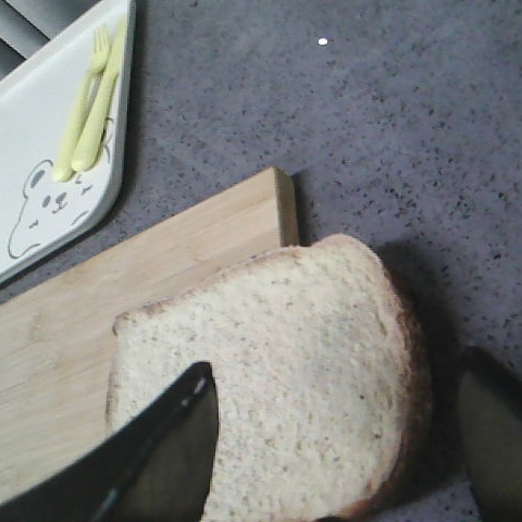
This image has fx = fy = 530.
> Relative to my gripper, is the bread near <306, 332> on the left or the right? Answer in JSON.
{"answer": "left"}
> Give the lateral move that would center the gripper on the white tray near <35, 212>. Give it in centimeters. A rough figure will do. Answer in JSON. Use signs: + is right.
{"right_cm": -23}
